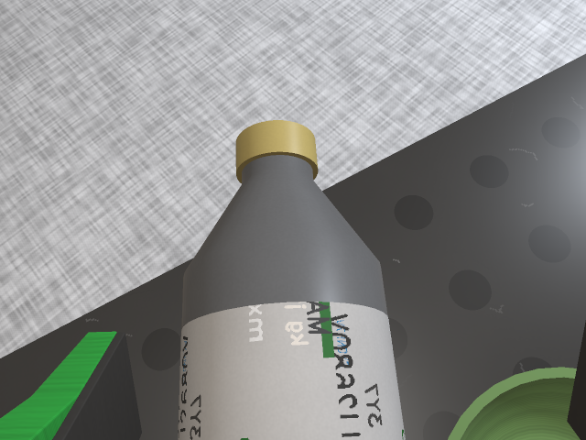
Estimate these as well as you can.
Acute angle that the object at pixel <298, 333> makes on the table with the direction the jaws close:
88 deg
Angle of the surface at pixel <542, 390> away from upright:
23 deg
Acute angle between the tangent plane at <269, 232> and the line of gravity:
61 deg
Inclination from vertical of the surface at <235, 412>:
70 deg
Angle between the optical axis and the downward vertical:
24 deg
